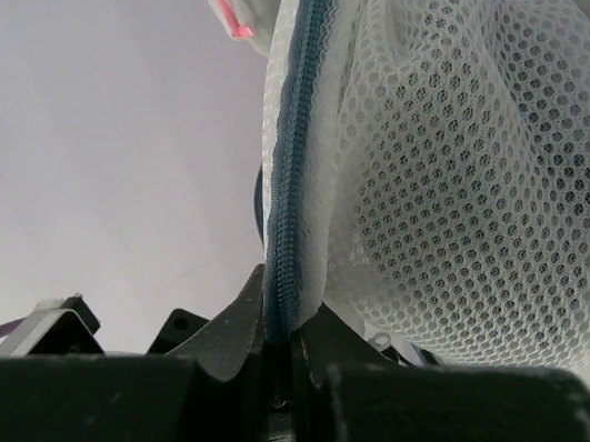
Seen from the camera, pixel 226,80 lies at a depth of 70.4 cm.
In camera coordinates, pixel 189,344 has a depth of 8.1 cm.
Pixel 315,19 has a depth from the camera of 9.0 cm.
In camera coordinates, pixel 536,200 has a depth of 12.9 cm.
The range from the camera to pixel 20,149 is 71.0 cm.
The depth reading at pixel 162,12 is 67.3 cm.
